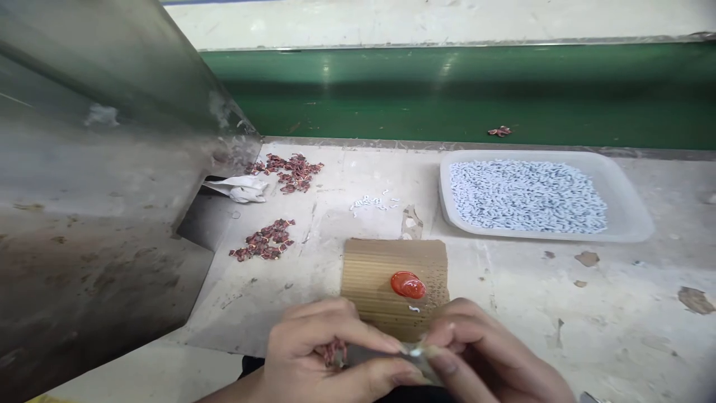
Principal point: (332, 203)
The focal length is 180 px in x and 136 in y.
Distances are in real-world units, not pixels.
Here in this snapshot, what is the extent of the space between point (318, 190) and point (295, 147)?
0.406 feet

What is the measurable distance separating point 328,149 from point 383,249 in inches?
9.71

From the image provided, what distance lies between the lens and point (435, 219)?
26.8cm

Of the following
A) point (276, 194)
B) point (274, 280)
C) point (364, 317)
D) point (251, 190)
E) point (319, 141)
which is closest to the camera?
point (364, 317)

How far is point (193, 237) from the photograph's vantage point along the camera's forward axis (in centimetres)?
28.9

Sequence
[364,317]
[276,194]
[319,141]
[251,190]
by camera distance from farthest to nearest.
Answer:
[319,141] > [276,194] > [251,190] > [364,317]

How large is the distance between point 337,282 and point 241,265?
14.4cm

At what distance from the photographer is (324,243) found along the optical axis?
0.868ft

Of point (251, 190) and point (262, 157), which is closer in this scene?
point (251, 190)

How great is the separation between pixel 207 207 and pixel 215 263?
0.128 meters

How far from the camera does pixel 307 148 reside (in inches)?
13.04

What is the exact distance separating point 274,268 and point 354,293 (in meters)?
0.119

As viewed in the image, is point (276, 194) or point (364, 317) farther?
point (276, 194)

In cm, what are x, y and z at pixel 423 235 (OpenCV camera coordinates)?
(13.3, 6.2, 25.9)

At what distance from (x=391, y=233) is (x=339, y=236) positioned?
78mm

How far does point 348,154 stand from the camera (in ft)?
1.061

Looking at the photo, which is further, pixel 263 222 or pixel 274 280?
pixel 263 222

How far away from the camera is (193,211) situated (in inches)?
12.16

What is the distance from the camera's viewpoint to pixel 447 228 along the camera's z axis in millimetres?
262

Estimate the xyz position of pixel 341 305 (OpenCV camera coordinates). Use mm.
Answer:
(6, 104, 137)

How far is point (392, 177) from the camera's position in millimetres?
301

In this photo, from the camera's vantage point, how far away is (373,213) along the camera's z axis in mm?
277

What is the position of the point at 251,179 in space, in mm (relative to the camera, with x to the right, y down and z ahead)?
(-130, -52, 280)
